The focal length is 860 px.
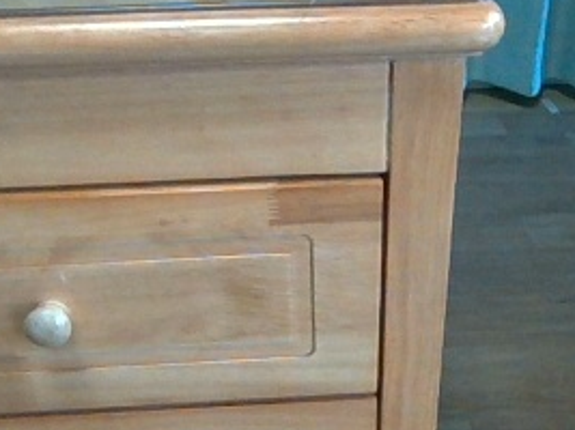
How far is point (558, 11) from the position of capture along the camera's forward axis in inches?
63.96

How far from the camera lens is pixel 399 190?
0.456 meters

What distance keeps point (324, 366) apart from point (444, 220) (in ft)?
0.380

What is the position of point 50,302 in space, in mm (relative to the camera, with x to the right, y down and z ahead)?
(-131, 49, 477)

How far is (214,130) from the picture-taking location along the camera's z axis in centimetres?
43.7

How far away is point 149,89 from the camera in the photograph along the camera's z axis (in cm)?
42.5

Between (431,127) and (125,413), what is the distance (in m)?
0.252

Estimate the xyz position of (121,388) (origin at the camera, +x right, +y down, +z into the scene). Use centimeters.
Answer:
(-9.8, 10.4, 50.8)

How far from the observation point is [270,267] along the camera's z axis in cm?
47.3

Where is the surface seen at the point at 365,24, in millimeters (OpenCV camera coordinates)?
(37, -89, 406)

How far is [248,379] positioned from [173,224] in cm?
11.2

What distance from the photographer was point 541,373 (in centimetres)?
92.9

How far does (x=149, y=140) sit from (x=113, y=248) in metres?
0.066

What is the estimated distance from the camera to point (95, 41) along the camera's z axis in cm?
40.5

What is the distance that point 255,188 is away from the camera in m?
0.452

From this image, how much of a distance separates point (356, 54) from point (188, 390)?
8.91 inches

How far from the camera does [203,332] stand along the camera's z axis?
492 millimetres

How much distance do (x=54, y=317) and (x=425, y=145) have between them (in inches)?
8.57
